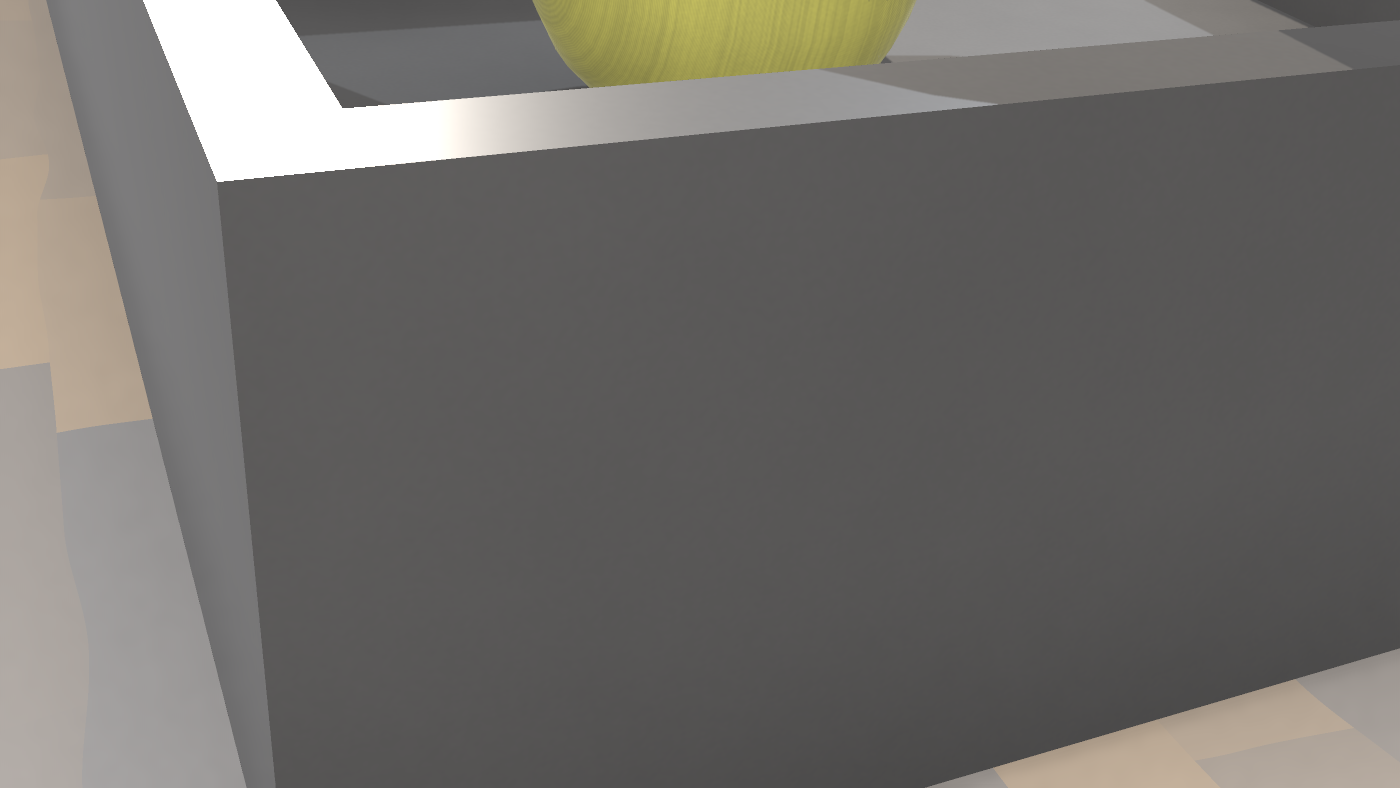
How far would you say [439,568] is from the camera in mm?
118

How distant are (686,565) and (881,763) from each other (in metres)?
0.039

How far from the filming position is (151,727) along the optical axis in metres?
0.161

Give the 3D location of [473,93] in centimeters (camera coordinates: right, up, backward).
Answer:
(-4.5, 5.9, -30.4)

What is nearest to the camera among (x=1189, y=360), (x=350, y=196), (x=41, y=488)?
(x=350, y=196)

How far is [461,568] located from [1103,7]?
0.313 meters

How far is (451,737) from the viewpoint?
12.7cm

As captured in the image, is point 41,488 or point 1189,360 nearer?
point 1189,360

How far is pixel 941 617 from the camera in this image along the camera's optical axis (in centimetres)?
14.5

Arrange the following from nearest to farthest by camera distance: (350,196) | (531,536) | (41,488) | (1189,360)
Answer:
(350,196) → (531,536) → (1189,360) → (41,488)

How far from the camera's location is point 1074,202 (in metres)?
0.125

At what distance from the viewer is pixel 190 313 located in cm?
12.7

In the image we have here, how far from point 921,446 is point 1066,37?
256mm

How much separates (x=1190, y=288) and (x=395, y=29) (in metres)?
0.235

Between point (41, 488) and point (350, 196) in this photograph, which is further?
point (41, 488)

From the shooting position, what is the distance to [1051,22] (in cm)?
37.2

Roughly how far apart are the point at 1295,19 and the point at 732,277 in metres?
0.324

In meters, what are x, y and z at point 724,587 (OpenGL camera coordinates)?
(0.002, -0.017, -0.131)

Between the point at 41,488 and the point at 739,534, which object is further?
the point at 41,488

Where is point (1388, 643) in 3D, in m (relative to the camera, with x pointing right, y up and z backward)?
(0.081, -0.030, -0.182)

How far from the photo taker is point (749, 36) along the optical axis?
25.3 centimetres

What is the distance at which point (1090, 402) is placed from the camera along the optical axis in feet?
0.454

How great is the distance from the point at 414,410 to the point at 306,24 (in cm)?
24.4
